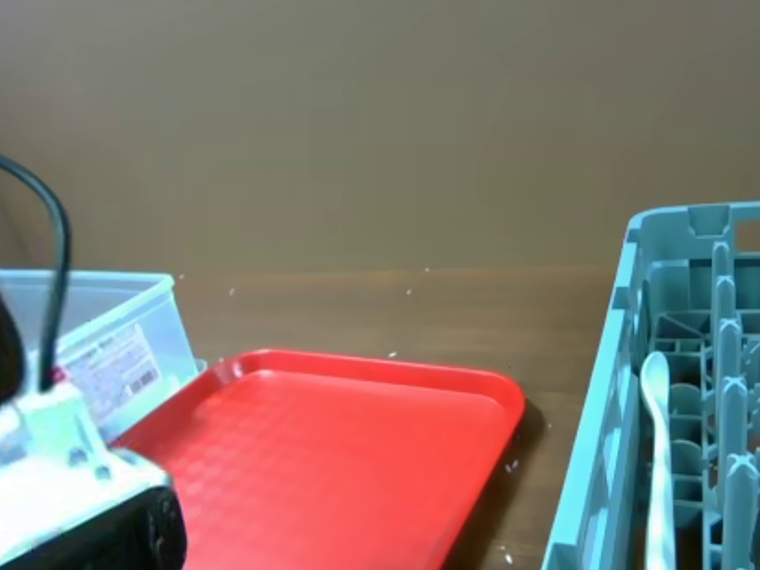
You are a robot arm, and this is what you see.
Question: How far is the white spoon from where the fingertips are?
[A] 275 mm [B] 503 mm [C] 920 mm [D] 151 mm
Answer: A

